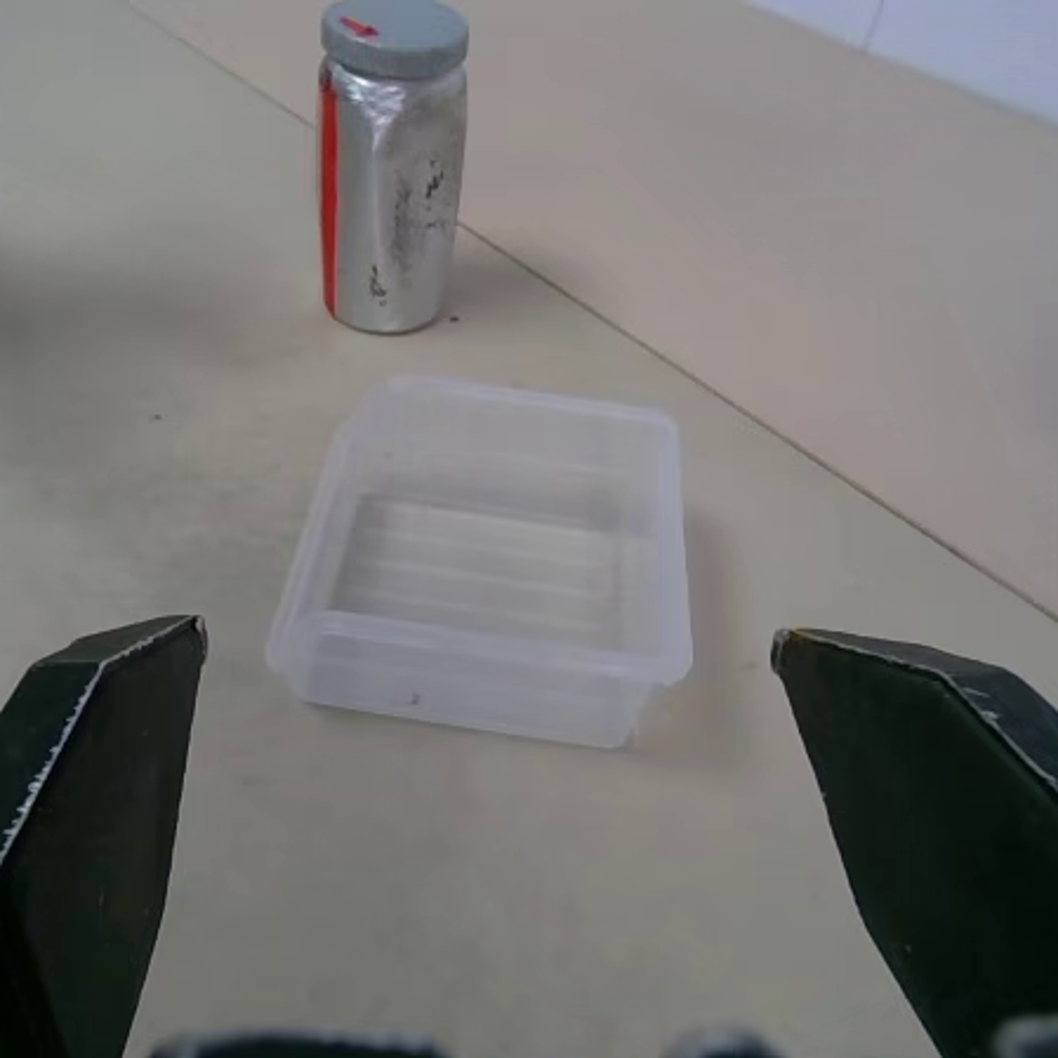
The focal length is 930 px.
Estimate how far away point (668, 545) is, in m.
0.286
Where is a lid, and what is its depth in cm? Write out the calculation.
Location: (375, 36)
Edge pixels: (321, 38), (467, 38)
Size in the image = 467 - 321 = 146 px
True size ≈ 4.9 cm
Distance from the camera = focal length × true size / size in the image = 930 × 4.9 / 146 = 31.2 cm
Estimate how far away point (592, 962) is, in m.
0.217
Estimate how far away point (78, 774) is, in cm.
6.8
